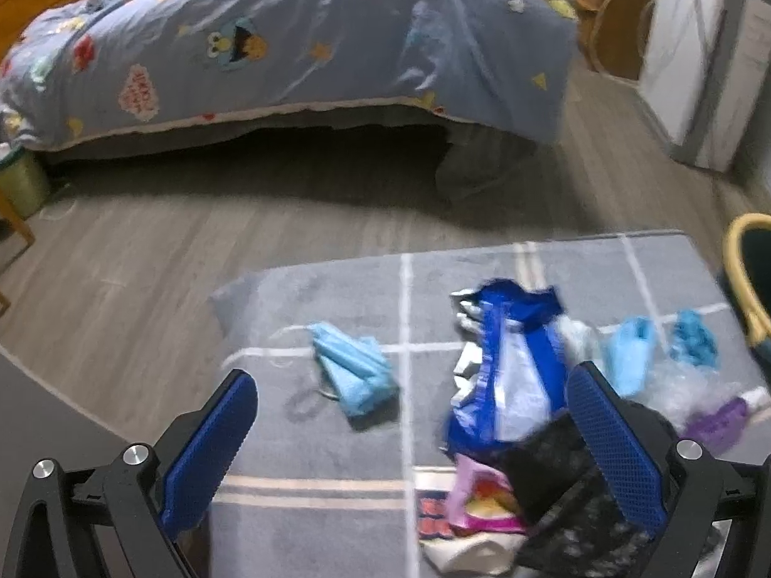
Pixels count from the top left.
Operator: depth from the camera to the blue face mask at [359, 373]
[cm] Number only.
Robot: 28
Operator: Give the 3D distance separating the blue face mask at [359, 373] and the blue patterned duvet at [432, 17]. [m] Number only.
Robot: 0.57
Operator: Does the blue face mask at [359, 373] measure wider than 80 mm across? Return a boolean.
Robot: false
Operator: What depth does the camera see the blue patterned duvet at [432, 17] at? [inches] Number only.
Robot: 22
